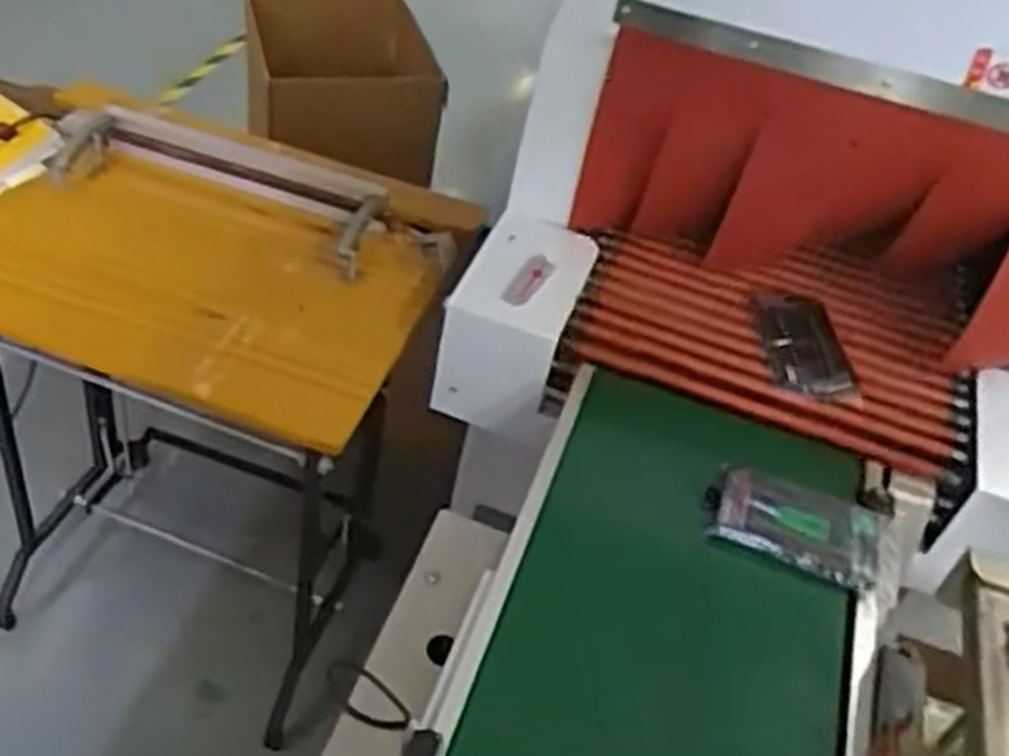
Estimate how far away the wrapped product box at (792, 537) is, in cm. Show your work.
Edges: (705, 494), (878, 557)
Physical span ≈ 16.3 cm
Apparent span = √((878 − 705)² + (557 − 494)²) = 184 px
Focal length ≈ 1010 px
Distance = focal length × physical span ÷ apparent span = 1010 × 16.3 ÷ 184 = 89.5 cm
